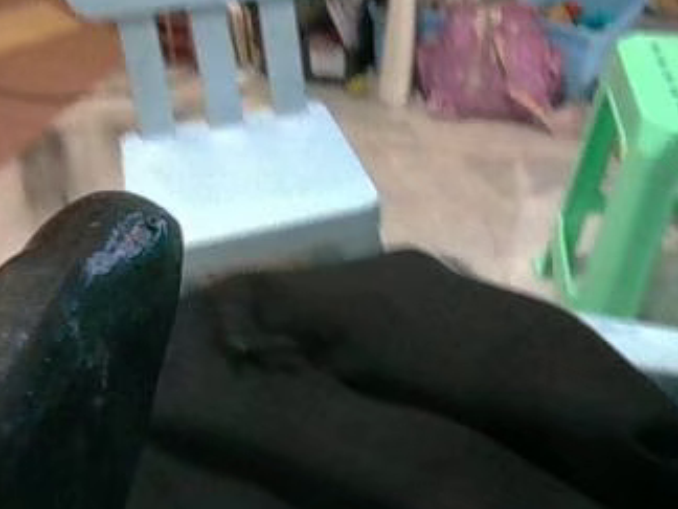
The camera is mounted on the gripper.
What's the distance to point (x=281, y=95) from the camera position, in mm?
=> 1142 millimetres
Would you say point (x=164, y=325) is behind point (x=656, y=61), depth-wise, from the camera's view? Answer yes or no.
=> no
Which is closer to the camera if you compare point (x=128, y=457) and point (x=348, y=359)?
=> point (x=128, y=457)
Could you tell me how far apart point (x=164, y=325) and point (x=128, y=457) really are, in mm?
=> 16 millimetres
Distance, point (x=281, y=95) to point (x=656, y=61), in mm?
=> 486 millimetres
